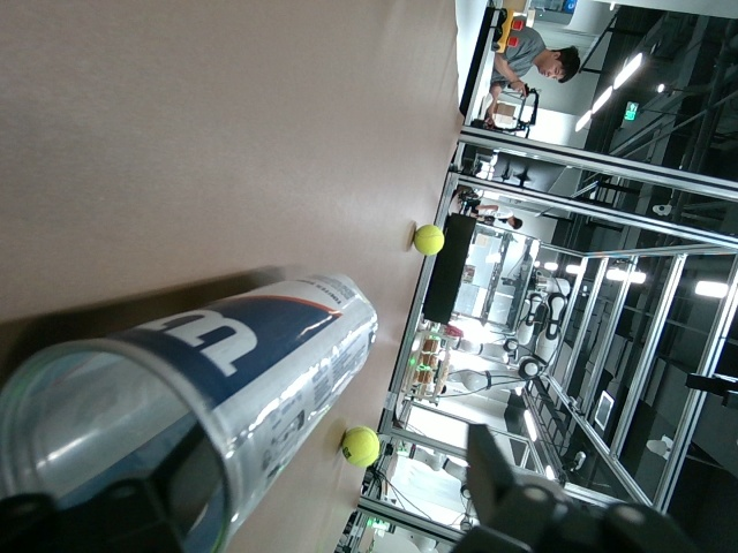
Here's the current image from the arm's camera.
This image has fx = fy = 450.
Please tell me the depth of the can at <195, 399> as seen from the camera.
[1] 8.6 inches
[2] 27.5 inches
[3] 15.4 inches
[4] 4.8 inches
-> 4
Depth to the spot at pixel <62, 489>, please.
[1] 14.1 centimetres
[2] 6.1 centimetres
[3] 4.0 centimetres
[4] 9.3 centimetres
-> 1
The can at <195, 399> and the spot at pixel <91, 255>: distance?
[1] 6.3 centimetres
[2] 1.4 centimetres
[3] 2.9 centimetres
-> 1
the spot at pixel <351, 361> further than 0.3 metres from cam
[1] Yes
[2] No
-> 2
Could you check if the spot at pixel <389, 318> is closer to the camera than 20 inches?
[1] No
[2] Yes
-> 1
